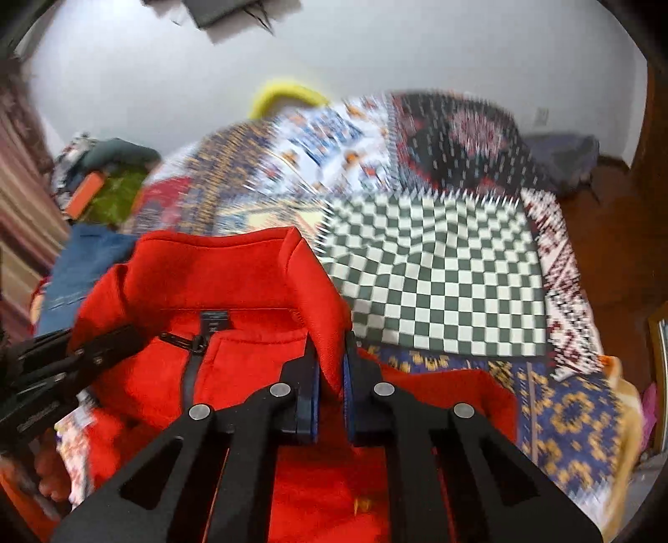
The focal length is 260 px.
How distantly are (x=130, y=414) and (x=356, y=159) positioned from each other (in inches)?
14.84

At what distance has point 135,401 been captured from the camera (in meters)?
0.123

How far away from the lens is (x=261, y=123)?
42.7 cm

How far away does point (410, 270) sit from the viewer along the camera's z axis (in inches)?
9.95

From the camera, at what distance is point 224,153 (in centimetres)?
42.4

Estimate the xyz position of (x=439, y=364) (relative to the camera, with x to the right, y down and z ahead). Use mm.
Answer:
(99, 77, 200)

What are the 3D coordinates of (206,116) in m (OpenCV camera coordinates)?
(-0.599, -0.806, 1.013)

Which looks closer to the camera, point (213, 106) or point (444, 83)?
point (444, 83)

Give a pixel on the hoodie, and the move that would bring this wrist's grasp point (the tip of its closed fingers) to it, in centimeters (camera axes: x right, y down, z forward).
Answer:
[216,271], offset (-7.3, -4.0, 2.9)

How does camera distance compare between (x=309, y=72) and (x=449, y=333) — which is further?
(x=309, y=72)

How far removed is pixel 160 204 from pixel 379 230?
391mm

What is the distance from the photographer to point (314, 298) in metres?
0.113

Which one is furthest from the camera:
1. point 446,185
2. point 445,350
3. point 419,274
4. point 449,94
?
point 449,94

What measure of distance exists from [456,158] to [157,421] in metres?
0.428

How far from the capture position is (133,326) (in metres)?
0.136

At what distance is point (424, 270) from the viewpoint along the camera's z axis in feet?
0.821

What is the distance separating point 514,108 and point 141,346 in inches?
57.62

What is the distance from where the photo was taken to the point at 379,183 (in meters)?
0.313
